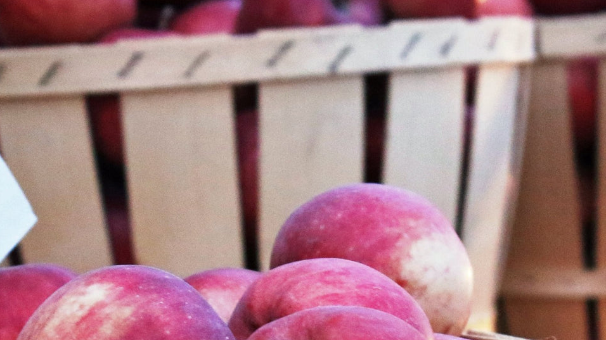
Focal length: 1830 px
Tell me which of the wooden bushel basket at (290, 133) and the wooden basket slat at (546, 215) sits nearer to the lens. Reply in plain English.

the wooden bushel basket

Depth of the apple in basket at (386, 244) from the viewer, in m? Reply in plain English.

It's roughly 0.709 m from the lens.

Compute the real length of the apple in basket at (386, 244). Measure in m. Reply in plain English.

Around 0.074 m long.

